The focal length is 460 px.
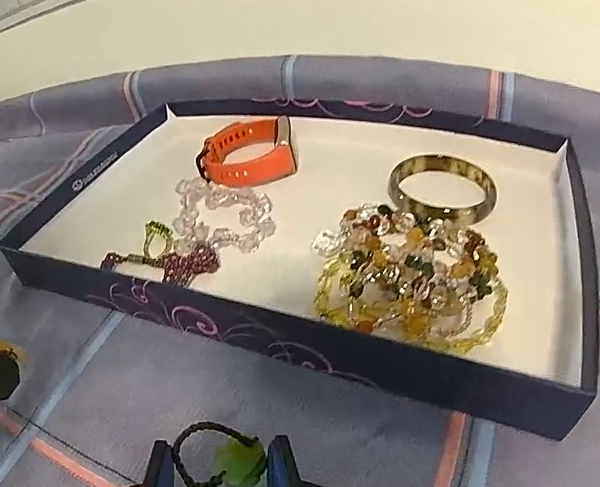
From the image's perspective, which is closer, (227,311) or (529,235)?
(227,311)

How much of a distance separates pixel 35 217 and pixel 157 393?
0.503 ft

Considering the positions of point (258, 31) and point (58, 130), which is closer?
point (258, 31)

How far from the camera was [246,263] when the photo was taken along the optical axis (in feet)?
0.74

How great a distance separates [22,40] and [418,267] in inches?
21.16

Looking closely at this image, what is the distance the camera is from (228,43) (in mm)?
390

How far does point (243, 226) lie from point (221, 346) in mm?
81

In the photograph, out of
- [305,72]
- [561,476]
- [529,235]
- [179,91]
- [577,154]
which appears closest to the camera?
[561,476]

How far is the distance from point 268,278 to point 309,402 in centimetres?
7.1

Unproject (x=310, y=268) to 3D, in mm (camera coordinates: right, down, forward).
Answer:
(5, 12, 219)

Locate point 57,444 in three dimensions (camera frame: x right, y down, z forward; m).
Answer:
(-0.098, 0.080, 0.155)

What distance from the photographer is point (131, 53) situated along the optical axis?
1.406ft

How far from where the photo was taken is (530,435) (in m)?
0.14

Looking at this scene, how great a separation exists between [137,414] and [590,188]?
0.29m

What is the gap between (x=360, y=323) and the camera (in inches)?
7.14

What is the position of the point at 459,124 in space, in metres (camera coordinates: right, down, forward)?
(0.102, -0.077, 0.274)

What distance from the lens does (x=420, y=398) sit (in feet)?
0.52

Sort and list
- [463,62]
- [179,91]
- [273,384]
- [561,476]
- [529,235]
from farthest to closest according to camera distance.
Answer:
[179,91], [463,62], [529,235], [273,384], [561,476]

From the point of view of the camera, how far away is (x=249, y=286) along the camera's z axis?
21.4 centimetres

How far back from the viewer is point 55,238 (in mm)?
257

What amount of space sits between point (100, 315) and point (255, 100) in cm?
19.1

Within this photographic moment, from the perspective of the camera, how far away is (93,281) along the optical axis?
7.92 inches

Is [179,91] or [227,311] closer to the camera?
[227,311]
